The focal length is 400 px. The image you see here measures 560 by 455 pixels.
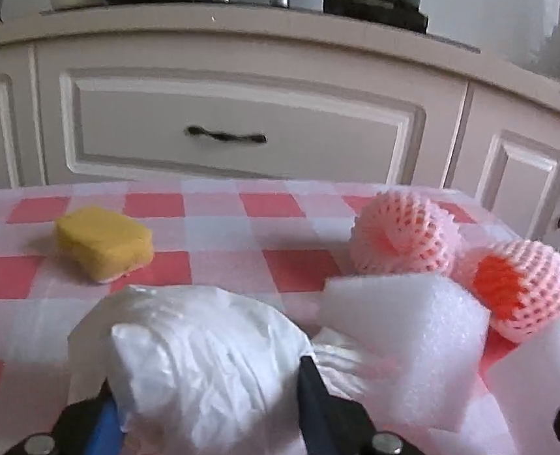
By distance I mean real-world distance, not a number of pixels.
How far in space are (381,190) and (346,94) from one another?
187 millimetres

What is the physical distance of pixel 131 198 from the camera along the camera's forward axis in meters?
0.378

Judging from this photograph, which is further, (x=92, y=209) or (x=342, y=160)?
(x=342, y=160)

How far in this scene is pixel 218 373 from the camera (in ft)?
0.319

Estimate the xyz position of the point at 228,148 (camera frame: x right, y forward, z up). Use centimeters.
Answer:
(-8.3, 65.5, 13.2)

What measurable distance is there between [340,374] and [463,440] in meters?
0.103

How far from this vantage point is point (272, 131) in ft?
2.080

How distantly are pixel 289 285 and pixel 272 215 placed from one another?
10.9 cm

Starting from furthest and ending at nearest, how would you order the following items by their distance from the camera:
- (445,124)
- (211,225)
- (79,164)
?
(79,164) > (445,124) > (211,225)

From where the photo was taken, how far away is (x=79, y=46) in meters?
0.581

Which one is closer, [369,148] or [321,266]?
[321,266]

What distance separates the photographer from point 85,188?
38.7 cm

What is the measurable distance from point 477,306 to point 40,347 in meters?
0.236

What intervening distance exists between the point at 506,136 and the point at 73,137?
0.766m

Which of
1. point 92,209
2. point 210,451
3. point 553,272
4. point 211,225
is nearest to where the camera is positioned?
point 210,451

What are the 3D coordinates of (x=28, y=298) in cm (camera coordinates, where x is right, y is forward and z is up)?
(-16.8, 22.8, -4.5)

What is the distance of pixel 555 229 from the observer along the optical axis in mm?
641

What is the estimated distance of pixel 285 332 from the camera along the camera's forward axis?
0.125m

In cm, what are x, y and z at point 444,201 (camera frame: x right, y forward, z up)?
(21.7, 49.8, 3.7)

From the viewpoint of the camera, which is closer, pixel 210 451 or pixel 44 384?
pixel 210 451

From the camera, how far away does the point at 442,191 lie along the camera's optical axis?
20.73 inches

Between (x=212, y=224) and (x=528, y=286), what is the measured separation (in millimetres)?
258

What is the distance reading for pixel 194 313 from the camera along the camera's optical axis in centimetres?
10.9
